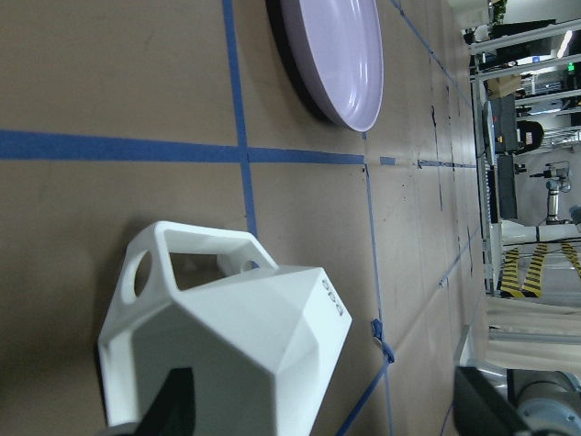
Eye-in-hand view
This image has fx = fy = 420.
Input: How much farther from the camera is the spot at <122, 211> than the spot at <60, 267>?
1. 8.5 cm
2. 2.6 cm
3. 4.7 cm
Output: 2
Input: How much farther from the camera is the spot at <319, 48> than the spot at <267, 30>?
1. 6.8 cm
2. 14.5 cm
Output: 1
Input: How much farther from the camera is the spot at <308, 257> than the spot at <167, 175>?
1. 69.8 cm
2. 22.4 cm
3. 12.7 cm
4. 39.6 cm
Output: 3
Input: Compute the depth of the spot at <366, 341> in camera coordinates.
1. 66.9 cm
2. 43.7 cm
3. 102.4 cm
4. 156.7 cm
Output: 2
